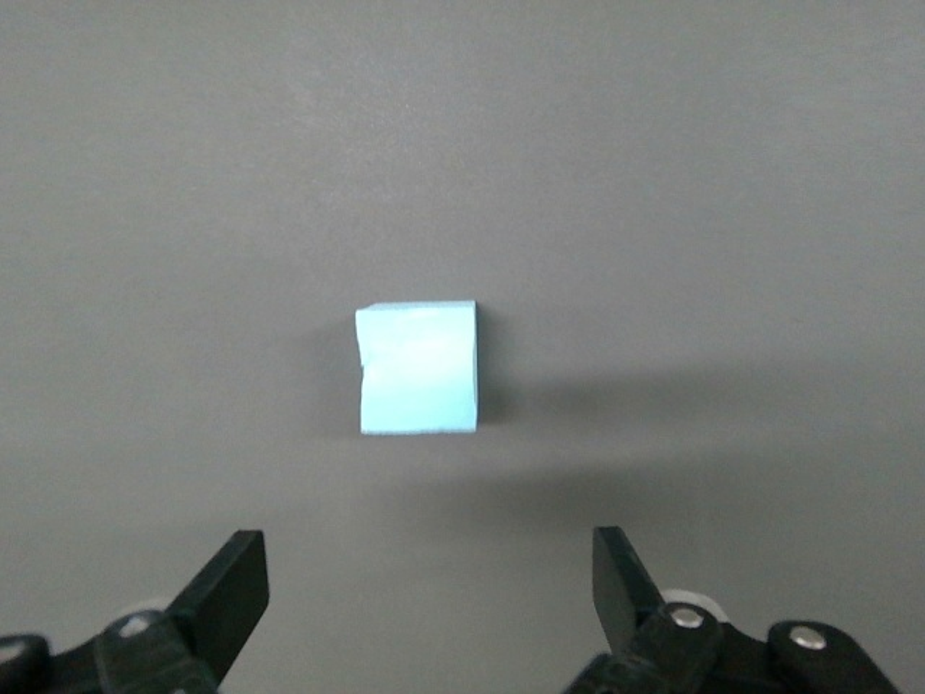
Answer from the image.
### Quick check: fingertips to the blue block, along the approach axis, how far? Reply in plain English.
Around 11.5 cm forward.

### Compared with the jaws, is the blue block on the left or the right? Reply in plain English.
Left, as far as I can tell.

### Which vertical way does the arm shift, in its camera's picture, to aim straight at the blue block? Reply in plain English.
I'd say up.

